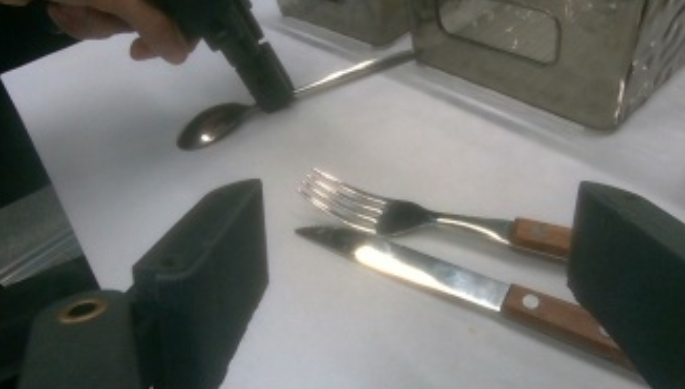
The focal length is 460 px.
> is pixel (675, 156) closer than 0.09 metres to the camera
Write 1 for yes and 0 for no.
0
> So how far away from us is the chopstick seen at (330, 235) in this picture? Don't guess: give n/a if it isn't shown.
n/a
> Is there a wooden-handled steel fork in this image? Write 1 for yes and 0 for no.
1
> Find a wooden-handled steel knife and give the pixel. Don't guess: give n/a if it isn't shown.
(436, 276)
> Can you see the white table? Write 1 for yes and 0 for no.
1
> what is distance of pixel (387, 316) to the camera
Around 0.19 metres.
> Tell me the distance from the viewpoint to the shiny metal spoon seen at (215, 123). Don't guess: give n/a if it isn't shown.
The depth is 0.32 metres.
